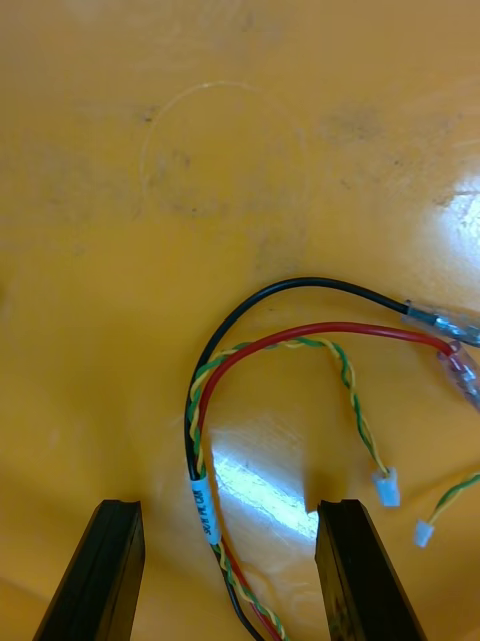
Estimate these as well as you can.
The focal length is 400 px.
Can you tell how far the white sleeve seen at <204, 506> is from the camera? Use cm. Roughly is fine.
10
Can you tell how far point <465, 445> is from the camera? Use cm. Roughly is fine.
10
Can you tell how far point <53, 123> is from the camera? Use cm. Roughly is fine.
7
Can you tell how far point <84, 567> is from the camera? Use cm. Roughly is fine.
8
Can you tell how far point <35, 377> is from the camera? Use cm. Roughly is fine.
9
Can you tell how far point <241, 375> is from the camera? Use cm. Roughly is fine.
9
